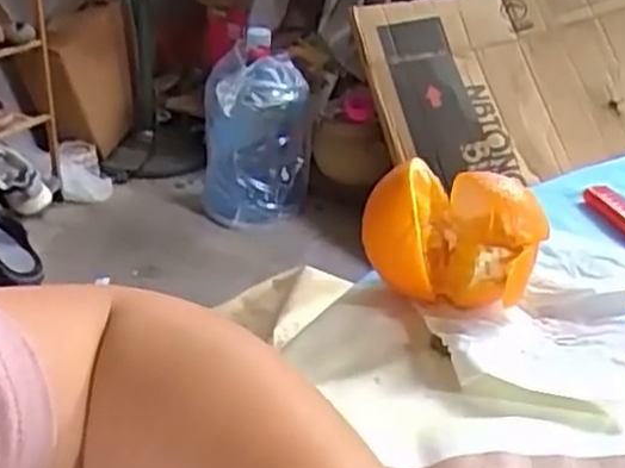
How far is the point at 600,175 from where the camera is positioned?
572 mm

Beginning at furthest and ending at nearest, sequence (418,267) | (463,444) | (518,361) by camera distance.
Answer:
(418,267), (518,361), (463,444)

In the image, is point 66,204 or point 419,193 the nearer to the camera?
point 419,193

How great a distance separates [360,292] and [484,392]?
0.10 m

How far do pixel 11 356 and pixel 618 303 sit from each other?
0.28 m

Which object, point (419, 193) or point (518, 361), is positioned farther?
point (419, 193)

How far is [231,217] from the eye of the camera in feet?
7.83

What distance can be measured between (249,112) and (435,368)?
1.88 metres

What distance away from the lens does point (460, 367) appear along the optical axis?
355mm

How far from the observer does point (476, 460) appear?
1.000 ft

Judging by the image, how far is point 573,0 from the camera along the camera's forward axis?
2228mm

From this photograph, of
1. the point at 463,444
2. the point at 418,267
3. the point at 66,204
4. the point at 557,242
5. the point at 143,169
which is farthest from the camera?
the point at 143,169

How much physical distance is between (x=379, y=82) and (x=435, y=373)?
221.4 cm

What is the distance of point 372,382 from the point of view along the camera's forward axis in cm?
36.1

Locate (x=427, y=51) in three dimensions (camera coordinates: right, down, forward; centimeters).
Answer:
(32.0, -50.6, 221.9)

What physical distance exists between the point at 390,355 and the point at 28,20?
7.213ft

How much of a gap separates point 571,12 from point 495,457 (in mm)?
2200

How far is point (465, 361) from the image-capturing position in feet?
1.16

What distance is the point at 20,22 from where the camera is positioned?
2.29 m

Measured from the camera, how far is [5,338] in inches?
10.23

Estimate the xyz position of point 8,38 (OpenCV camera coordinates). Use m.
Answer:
(-0.793, -0.516, 2.245)

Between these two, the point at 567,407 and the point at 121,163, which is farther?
the point at 121,163

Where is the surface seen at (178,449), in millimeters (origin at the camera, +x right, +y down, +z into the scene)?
(-40, 65, 252)
